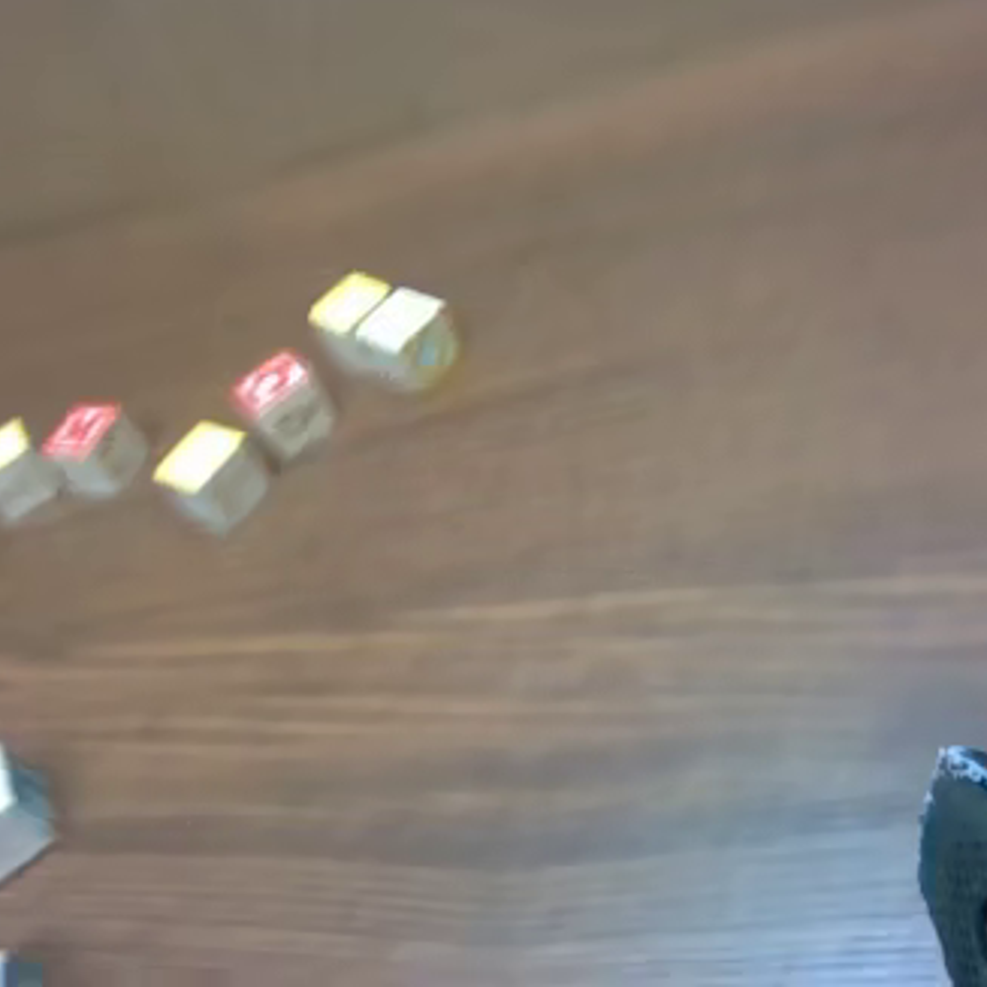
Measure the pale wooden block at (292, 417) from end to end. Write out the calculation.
Real size: about 4.3 cm
Edge pixels: (258, 366), (312, 446)
Apparent size = sqrt((312 - 258)^2 + (446 - 366)^2) = 97 px
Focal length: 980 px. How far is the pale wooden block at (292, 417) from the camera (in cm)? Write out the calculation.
Depth = focal length * real size / apparent size = 980 * 4.3 / 97 = 43.4 cm
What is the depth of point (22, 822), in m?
0.325
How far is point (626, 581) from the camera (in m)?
0.333
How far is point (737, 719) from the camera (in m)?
0.286
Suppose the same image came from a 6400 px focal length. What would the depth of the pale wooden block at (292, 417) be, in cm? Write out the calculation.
Depth = focal length * real size / apparent size = 6400 * 4.3 / 97 = 283.7 cm
